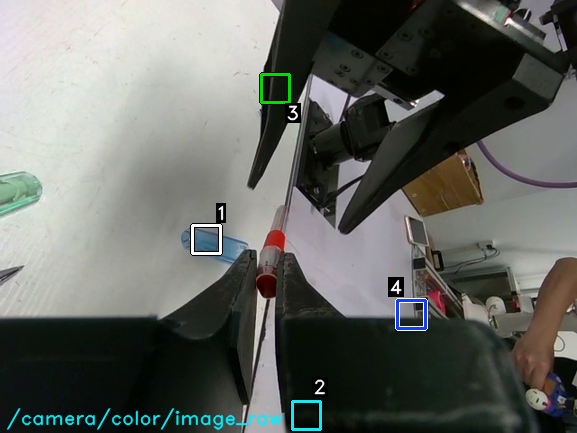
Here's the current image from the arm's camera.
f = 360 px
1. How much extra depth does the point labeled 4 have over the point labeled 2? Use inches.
30.6 inches behind.
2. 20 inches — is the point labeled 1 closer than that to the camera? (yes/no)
yes
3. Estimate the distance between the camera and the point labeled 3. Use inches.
The point labeled 3 sits about 6.2 inches away.
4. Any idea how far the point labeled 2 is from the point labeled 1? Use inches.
Straight line: 13.2 inches.
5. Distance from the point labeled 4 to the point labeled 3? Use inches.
roughly 30.1 inches
